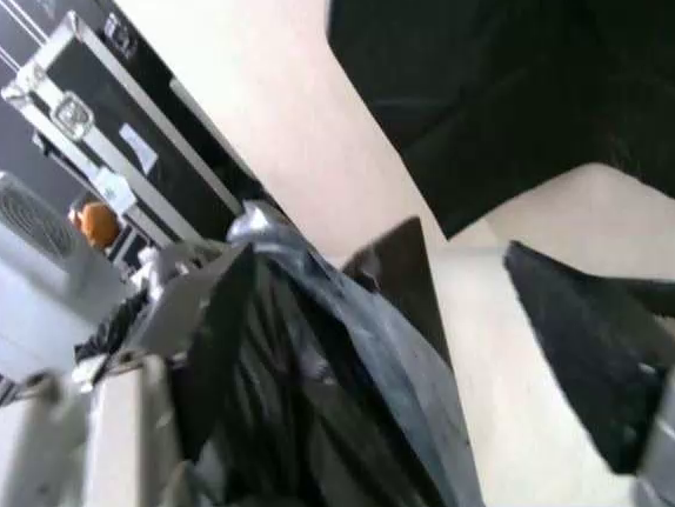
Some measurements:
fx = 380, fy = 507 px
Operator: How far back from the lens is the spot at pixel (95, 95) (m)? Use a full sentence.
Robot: The spot at pixel (95, 95) is at a depth of 1.035 m.
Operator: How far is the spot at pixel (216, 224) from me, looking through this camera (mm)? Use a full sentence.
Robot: The camera sees the spot at pixel (216, 224) at a depth of 1293 mm.
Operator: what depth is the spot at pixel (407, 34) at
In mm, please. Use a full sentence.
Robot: Along the camera's viewing axis, the spot at pixel (407, 34) is 356 mm out.
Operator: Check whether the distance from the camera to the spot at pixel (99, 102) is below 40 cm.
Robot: no
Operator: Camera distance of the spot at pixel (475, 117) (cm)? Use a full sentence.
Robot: In this image, the depth of the spot at pixel (475, 117) is roughly 39.1 cm.
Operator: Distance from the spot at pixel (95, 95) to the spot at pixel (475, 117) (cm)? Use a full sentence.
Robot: Between the spot at pixel (475, 117) and the spot at pixel (95, 95), the distance is 105.3 cm.
